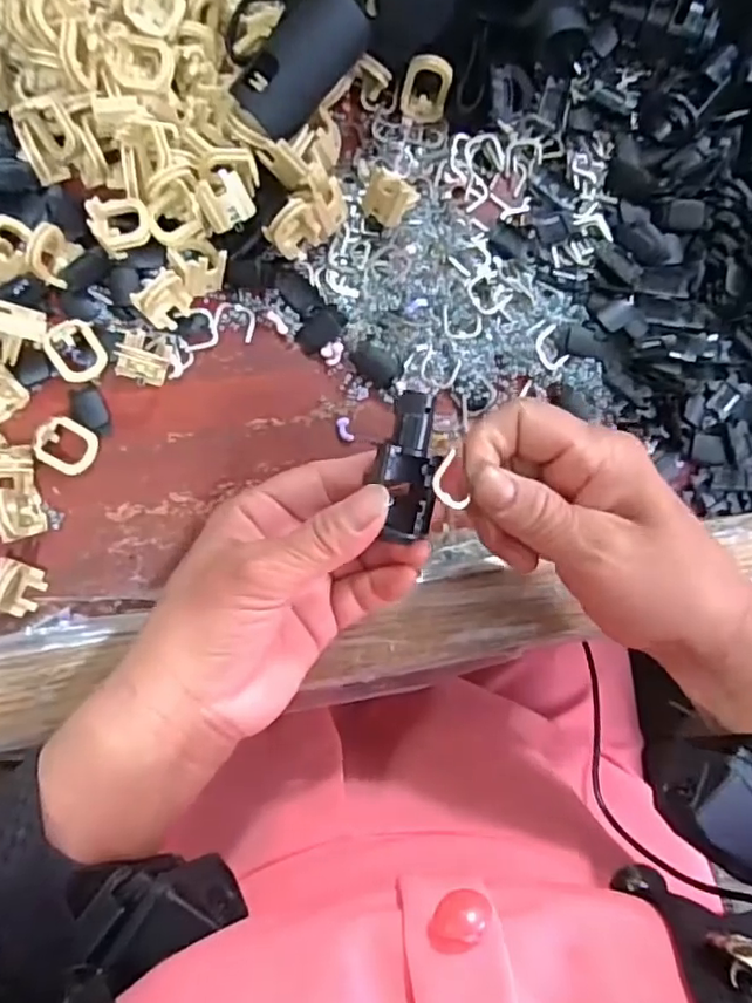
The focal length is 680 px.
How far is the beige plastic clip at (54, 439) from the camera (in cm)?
29.6
